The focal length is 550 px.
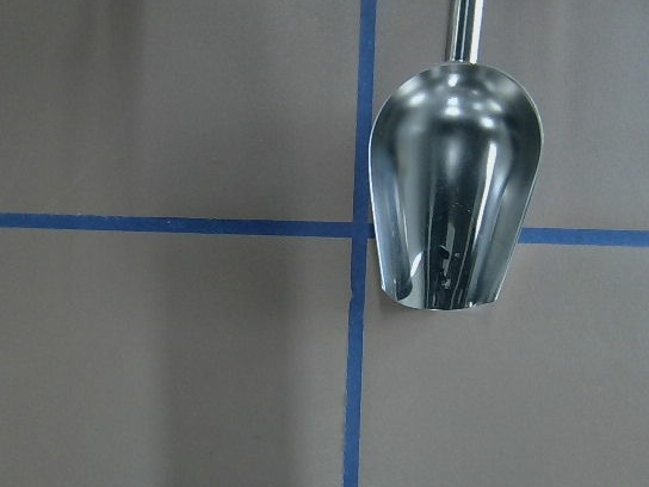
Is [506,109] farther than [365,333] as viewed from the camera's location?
No

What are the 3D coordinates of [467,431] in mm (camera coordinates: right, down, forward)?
(91, 120, 353)

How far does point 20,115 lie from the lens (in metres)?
0.371

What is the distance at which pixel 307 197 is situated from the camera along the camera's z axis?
35.9 cm

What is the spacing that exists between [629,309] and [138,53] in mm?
356

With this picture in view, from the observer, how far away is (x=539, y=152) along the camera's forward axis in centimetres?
31.1

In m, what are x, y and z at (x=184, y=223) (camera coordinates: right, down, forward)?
(-0.093, -0.013, 0.364)

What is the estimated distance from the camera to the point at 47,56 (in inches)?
14.57

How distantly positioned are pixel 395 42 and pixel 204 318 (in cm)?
21.7

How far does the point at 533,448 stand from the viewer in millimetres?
350

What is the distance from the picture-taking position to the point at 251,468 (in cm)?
36.1

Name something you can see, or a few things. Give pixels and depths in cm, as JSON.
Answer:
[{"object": "steel scoop", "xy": [453, 187], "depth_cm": 31.8}]

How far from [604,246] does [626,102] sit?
0.091 m

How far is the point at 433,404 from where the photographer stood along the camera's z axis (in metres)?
0.354

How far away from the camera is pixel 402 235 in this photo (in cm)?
33.0

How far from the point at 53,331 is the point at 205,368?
0.108m

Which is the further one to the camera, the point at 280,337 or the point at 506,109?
the point at 280,337
